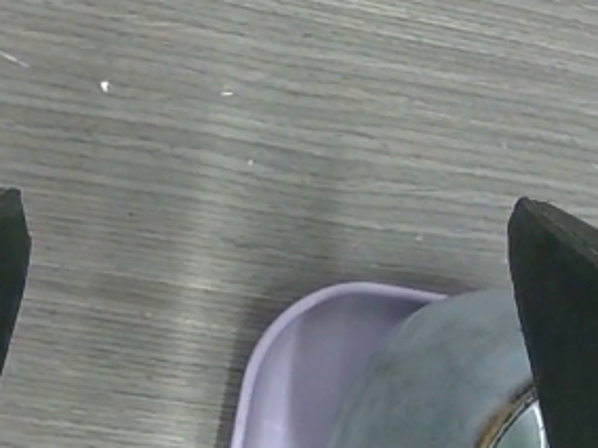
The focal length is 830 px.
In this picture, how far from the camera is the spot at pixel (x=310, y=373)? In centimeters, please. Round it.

25

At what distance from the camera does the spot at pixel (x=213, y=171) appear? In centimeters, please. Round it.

25

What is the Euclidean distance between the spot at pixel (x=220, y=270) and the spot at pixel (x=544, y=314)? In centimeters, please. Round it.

13

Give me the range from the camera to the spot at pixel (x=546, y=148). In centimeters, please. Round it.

27

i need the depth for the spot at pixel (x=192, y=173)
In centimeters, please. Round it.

25

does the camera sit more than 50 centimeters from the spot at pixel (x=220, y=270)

No

